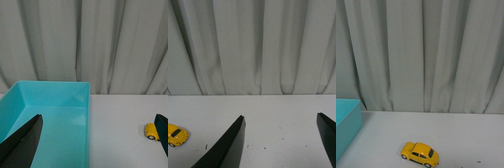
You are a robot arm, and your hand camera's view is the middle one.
In the wrist camera view, aligning the jaws with the toy near (169, 134) takes a move of 9.8 inches to the left and 8.5 inches down.
The fingertips would draw level with the toy near (169, 134) after a forward move of 6.6 inches.
